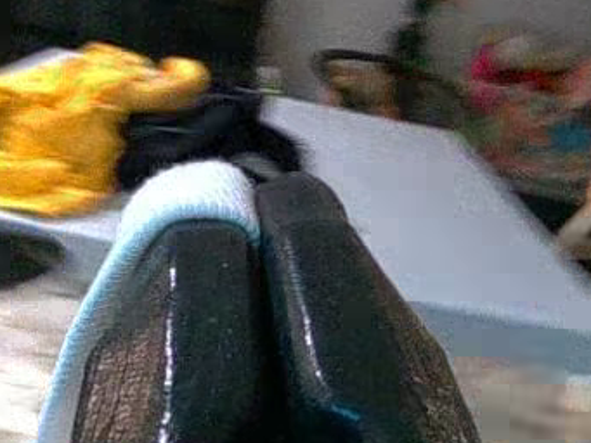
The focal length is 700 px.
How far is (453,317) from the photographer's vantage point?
25.67 inches

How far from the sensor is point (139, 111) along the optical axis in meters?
0.79

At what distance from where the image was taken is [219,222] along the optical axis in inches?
3.04

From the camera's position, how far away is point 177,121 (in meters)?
0.79

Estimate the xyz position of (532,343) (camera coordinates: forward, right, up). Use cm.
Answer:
(66.1, 21.3, -11.0)

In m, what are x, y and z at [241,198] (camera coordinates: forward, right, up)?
(0.083, -0.007, 0.003)

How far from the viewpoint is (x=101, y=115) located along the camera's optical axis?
73.5 cm

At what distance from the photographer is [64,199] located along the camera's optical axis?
669 mm

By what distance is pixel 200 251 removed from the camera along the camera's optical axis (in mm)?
72

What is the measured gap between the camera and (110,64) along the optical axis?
2.708 feet

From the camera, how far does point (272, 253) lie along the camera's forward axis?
0.07m
